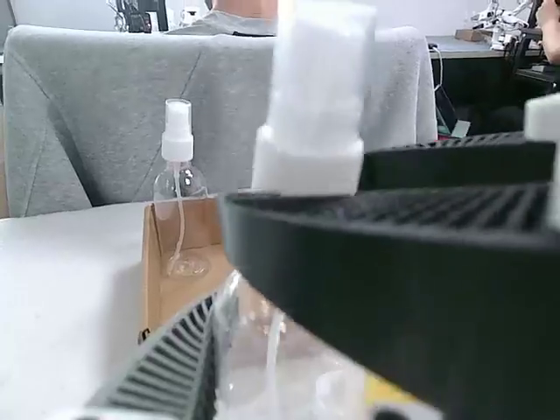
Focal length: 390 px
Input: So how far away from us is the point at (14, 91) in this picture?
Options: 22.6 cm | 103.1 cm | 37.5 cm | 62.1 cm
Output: 37.5 cm
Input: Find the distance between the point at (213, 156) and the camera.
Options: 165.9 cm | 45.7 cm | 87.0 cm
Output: 45.7 cm
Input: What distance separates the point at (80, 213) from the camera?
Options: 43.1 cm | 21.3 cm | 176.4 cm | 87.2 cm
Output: 43.1 cm
